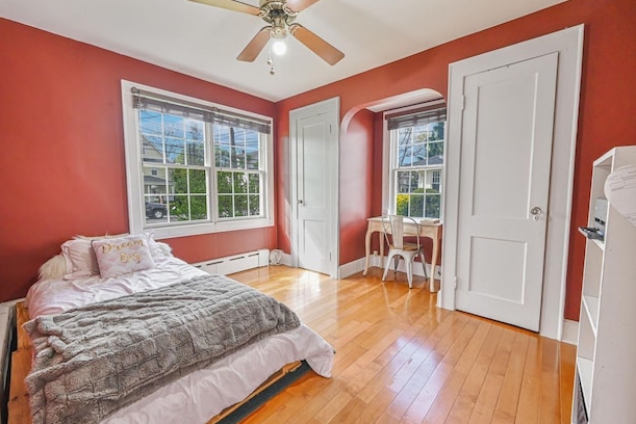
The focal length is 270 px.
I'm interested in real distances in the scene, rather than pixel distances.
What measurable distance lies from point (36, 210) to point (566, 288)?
4.33 meters

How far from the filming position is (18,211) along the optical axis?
2.19 meters

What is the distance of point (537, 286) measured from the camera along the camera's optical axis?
86.9 inches

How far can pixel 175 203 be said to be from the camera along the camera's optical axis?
3167mm

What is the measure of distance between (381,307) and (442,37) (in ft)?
8.47

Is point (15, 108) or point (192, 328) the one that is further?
point (15, 108)

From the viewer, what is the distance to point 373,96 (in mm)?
3079

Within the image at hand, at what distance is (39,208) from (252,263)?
233 cm

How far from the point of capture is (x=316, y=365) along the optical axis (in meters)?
1.73

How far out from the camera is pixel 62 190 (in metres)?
2.39

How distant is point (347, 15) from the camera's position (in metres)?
2.09

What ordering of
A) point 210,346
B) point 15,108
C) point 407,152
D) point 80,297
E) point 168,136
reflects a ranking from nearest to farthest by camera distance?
point 210,346 < point 80,297 < point 15,108 < point 168,136 < point 407,152

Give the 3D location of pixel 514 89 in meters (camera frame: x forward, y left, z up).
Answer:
(2.21, -1.58, 0.98)

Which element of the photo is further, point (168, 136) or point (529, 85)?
point (168, 136)

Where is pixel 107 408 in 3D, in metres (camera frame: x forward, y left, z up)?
(1.04, 0.81, -0.76)

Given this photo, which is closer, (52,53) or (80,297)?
(80,297)

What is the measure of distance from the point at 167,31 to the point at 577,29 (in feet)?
10.3

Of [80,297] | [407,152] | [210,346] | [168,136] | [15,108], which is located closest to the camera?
[210,346]

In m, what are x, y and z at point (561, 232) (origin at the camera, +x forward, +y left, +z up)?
(2.10, -1.85, -0.15)

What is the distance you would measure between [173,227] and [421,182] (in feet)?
10.4

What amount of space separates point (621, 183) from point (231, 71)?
3.27 meters

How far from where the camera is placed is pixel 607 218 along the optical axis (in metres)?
0.95

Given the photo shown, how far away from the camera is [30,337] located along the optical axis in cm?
131
